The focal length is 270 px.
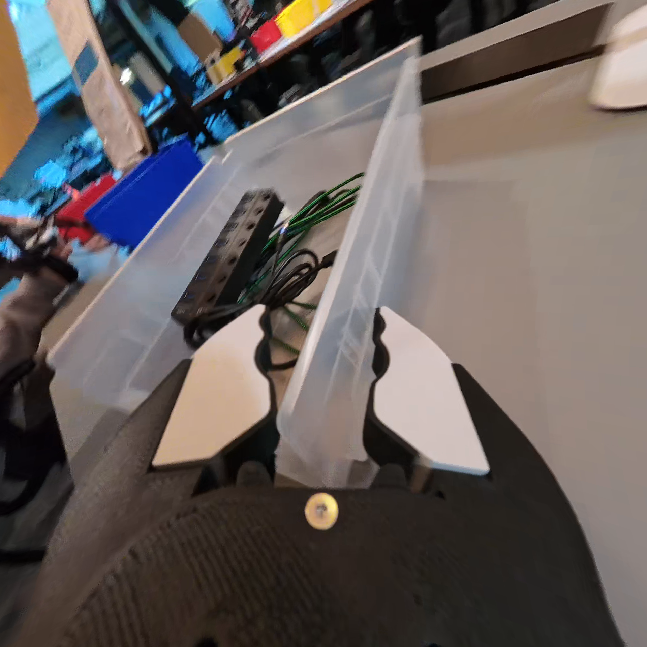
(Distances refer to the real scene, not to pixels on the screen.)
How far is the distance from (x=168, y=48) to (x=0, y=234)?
6.518 metres

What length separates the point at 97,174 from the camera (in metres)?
4.987

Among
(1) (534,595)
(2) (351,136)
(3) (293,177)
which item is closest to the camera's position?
(1) (534,595)

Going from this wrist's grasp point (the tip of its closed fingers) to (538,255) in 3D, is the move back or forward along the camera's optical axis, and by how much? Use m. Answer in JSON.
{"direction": "forward", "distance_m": 0.030}

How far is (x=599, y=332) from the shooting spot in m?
0.138

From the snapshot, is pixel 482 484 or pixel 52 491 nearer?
pixel 482 484

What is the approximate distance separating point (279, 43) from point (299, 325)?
2439 millimetres

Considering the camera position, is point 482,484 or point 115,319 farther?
point 115,319

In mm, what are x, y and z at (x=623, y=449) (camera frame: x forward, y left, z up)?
(113, -125, -53)

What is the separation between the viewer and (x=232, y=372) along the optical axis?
3.42 inches

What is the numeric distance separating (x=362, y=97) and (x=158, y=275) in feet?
0.766

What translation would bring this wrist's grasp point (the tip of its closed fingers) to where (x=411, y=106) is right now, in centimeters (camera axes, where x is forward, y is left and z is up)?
(5.0, -6.4, 14.9)

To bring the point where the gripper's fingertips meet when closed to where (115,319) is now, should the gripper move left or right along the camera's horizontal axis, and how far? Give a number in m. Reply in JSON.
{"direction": "left", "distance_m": 0.164}

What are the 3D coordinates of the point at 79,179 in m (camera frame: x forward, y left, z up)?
(4.965, 4.465, 2.641)

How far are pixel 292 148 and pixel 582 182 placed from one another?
0.249m

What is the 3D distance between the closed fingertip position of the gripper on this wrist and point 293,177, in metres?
0.237

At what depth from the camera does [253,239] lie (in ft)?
0.753

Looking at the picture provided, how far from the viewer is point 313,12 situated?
1.565 meters

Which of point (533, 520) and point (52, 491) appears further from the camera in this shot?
point (52, 491)

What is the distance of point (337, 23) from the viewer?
145.7 centimetres

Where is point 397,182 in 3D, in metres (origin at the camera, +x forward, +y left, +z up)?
(0.192, -0.052, 0.100)

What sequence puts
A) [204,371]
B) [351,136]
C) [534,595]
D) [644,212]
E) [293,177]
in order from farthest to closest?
[293,177]
[351,136]
[644,212]
[204,371]
[534,595]

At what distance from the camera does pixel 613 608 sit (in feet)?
0.309

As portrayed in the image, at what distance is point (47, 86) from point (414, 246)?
7.453 metres

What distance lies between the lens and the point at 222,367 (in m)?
0.089

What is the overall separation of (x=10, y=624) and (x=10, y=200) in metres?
6.237

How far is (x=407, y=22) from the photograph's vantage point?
124.7cm
